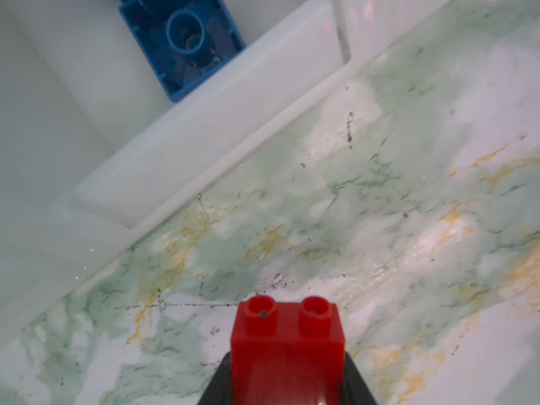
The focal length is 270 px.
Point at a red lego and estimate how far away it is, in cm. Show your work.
Location: (288, 337)
Opposite edges: (231, 367), (343, 370)
Size in the image = √((343 - 231)² + (370 - 367)²) = 112 px
True size ≈ 3.1 cm
Depth = focal length · true size / size in the image = 270 · 3.1 / 112 = 7.5 cm
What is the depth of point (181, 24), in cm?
9.5
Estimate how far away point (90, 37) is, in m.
0.113
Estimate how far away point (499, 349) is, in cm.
14.3
